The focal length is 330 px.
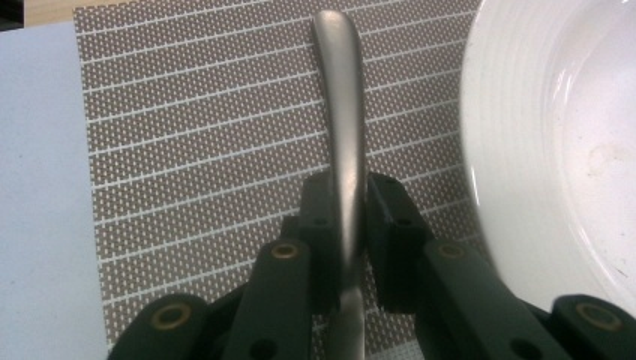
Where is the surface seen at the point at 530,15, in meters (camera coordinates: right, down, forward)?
(0.065, -0.051, 0.099)

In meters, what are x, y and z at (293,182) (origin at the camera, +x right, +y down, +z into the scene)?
(-0.009, 0.001, 0.113)

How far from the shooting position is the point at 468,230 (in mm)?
113

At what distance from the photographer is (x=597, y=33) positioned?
0.113m

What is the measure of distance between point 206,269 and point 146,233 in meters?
0.024

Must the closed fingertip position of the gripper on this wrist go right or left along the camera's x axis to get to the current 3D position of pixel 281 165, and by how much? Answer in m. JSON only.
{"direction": "left", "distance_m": 0.023}

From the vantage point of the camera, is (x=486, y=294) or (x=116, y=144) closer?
(x=486, y=294)

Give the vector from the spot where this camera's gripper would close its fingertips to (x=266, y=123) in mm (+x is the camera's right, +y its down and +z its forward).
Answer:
(-28, -28, 5)

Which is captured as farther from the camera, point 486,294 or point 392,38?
point 392,38

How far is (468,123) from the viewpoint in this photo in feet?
0.280

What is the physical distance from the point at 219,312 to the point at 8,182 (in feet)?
0.327

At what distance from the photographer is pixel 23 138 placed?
11.4 cm

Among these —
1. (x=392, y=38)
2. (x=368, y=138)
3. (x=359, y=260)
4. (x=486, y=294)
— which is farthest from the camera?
(x=392, y=38)

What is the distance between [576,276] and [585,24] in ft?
0.277

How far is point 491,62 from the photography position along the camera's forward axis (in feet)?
0.303

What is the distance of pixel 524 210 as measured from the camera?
0.084 m

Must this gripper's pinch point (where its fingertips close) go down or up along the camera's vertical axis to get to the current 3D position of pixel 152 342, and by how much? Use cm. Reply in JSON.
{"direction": "down", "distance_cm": 1.9}

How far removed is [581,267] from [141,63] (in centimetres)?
15.7

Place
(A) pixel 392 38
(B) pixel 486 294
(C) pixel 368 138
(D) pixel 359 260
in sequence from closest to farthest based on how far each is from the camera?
(B) pixel 486 294, (D) pixel 359 260, (C) pixel 368 138, (A) pixel 392 38

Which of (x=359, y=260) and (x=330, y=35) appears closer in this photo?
(x=359, y=260)

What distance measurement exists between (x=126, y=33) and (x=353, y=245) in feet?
0.388

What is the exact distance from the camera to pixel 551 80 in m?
0.100

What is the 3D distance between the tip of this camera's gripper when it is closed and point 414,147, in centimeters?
3.3

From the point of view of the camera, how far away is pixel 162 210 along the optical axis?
10.9cm

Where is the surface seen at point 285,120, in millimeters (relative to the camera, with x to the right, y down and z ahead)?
(-12, -22, 120)

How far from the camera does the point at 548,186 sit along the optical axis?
0.090 meters

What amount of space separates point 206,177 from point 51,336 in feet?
0.216
